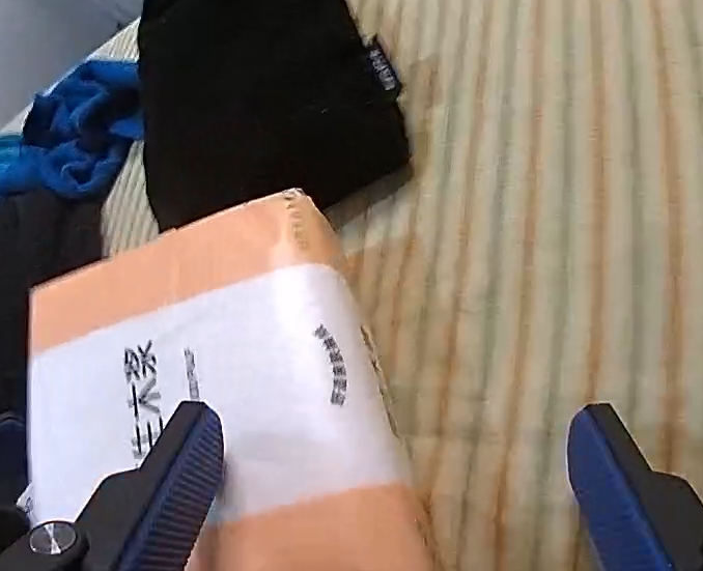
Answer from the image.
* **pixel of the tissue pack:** [290, 438]
